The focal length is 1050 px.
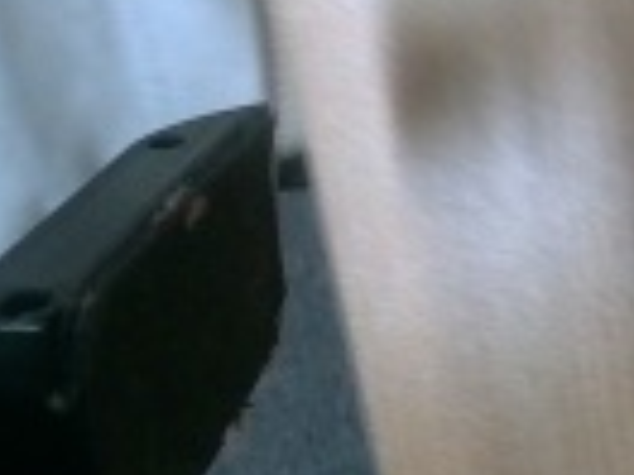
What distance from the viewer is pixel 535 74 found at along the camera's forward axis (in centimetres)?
11.6

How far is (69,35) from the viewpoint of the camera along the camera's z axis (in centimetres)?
17.9

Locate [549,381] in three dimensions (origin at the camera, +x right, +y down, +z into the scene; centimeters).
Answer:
(2.9, 1.8, 13.1)

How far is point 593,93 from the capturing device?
0.375 ft

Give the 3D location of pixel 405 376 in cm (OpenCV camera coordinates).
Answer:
(1.2, 1.8, 13.8)

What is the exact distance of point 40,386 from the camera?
70 millimetres

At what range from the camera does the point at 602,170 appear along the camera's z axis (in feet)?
0.386

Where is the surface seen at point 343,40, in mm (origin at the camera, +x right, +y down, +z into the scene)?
(3, -23, 123)

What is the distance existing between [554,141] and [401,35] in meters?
0.022

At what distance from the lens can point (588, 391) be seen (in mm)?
130

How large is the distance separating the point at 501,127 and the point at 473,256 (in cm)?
1.7

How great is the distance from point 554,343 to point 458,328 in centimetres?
1.2

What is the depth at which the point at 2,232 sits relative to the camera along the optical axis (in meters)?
0.212

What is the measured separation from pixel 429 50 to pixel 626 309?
39 mm

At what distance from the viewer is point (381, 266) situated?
133 mm

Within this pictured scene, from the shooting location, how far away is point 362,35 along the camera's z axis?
12.2cm

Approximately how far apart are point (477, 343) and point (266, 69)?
69mm
